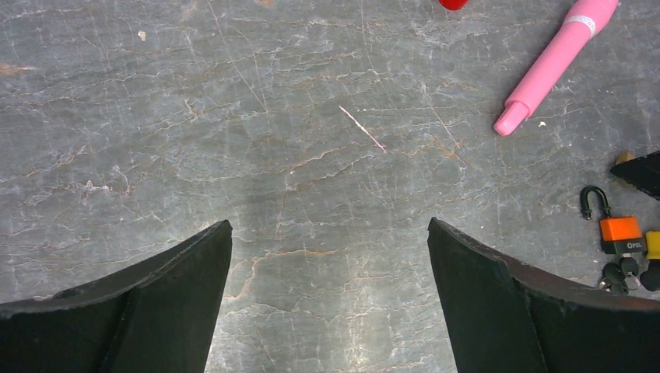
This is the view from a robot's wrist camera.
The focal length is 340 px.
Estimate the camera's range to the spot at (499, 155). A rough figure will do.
39 cm

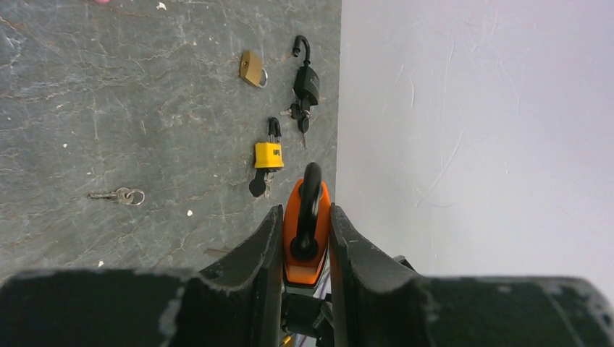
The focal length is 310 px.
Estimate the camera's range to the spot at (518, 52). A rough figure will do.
63 cm

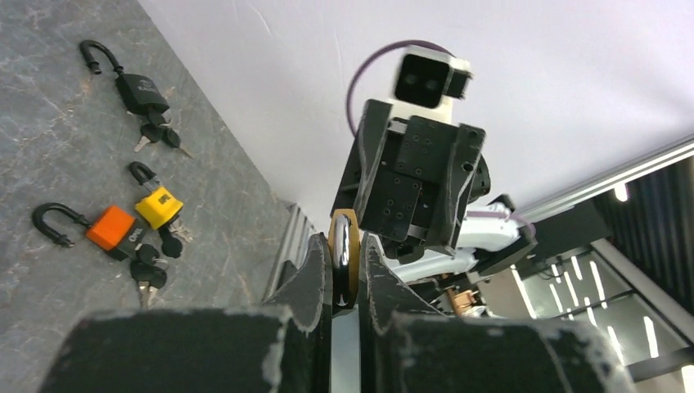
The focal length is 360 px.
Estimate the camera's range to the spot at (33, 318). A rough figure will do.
27 cm

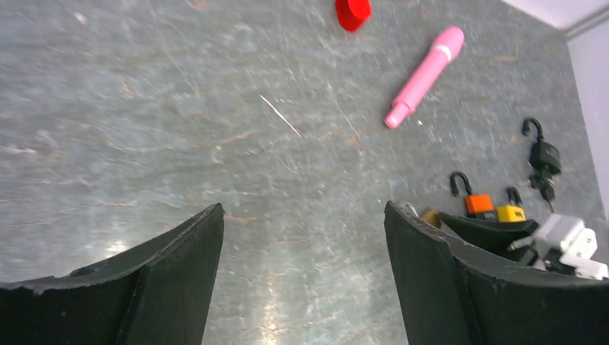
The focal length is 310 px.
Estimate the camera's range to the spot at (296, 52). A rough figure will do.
42 cm

